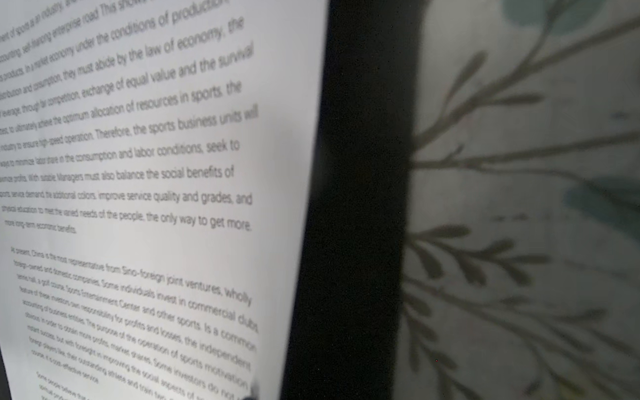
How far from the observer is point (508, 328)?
70 mm

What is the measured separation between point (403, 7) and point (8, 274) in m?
0.19

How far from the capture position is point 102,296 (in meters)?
0.11

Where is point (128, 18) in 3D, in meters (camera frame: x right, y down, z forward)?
(-0.053, -0.047, 0.087)

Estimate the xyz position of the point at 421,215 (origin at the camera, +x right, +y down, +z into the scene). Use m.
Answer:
(0.020, 0.003, 0.074)

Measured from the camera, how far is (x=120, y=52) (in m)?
0.09

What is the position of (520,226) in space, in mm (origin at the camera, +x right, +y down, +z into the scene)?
(36, 5, 68)

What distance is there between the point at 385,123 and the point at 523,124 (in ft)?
0.08

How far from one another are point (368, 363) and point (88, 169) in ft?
0.34

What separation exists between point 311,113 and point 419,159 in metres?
0.02

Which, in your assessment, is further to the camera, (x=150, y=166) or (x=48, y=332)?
(x=48, y=332)

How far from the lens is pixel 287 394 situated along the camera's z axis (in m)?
0.09

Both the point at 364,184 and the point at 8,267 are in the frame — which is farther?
the point at 8,267

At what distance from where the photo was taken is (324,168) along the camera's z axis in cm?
7.8

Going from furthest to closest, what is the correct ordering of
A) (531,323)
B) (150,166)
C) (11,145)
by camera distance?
(11,145) → (150,166) → (531,323)

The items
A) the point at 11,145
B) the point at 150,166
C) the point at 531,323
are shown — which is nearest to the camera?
the point at 531,323

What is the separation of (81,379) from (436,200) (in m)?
0.15

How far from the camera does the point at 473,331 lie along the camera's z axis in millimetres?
73

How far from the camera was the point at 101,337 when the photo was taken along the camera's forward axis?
11.4 centimetres

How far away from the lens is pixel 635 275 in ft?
0.21

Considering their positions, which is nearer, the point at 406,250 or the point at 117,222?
the point at 406,250

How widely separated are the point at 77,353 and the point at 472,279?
15.0cm

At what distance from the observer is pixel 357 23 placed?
7.2cm
